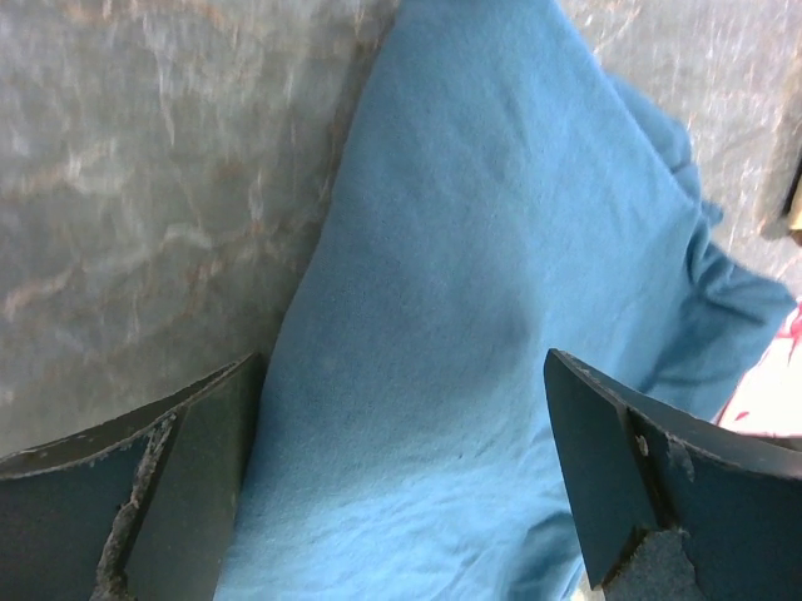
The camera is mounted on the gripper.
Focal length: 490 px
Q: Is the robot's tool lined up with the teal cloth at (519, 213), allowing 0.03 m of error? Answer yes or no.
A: no
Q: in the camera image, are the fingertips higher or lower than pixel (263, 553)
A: higher
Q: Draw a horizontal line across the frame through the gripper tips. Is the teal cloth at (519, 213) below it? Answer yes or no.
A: no
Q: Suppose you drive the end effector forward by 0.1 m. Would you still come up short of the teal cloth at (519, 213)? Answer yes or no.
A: no
